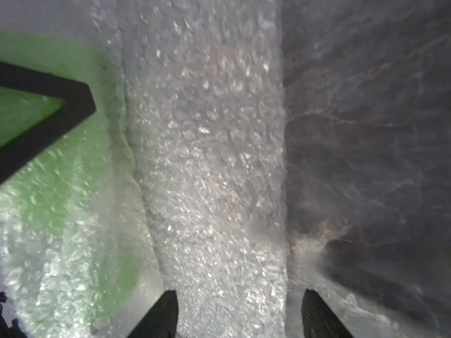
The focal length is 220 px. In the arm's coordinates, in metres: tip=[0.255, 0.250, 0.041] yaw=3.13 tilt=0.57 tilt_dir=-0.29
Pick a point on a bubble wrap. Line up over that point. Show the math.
Bubble wrap: pixel (202, 37)
Spot straight below the gripper: (270, 260)
Error right in the image ≈ -0.040 m
Error up in the image ≈ 0.106 m
Image right, in the arm's axes = (cos(yaw), sin(yaw)) = (cos(3.13), sin(3.13)) = (-1.000, 0.012)
Image up, in the arm's axes = (-sin(yaw), cos(yaw)) = (-0.012, -1.000)
Move = error right × image right + error up × image up = -0.040 × (-1.000, 0.012) + 0.106 × (-0.012, -1.000) = (0.039, -0.106) m
New position = tip + move = (0.255, 0.250) + (0.039, -0.106) = (0.294, 0.144) m
Distance to move = √(0.039² + (-0.106)²) = 0.113 m
Lined up already (within 0.02 m)? 0.113 ≥ 0.02, so no
